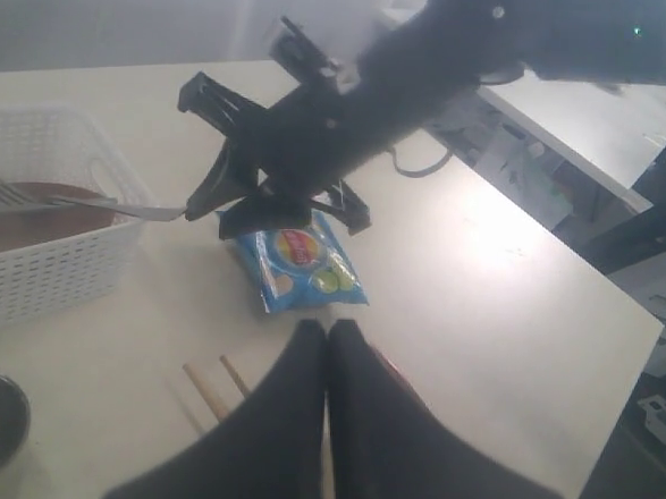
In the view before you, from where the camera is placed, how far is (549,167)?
138.4 centimetres

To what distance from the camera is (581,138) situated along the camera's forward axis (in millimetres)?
1294

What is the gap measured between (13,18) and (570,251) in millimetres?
884

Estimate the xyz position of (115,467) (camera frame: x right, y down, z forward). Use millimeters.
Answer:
(-143, 143, 378)

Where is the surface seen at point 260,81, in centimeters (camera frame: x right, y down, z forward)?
(-11.4, -26.5, 86.7)

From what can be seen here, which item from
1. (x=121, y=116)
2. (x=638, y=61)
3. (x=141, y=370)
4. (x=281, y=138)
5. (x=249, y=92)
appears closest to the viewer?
(x=638, y=61)

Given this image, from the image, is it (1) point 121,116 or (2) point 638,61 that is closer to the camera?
(2) point 638,61

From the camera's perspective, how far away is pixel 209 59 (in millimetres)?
1100

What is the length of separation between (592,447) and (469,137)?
3.356 ft

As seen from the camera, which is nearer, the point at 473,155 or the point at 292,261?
the point at 292,261

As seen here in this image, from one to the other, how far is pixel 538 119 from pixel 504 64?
1085 millimetres

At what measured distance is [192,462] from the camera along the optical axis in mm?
65

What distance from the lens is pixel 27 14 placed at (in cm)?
79.5

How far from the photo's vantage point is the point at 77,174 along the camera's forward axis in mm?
509

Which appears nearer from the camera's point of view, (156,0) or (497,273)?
(497,273)

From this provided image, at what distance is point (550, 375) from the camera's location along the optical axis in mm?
625

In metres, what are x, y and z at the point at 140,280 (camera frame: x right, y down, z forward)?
(-0.170, 0.027, 0.496)

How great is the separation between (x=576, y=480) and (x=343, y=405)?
0.532 metres

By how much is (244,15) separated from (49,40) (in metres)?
0.389

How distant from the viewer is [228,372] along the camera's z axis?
0.463m

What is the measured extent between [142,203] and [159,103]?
12.14 inches

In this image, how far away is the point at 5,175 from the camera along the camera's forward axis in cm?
48.7

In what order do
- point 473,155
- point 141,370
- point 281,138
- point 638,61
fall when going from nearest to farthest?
1. point 638,61
2. point 281,138
3. point 141,370
4. point 473,155
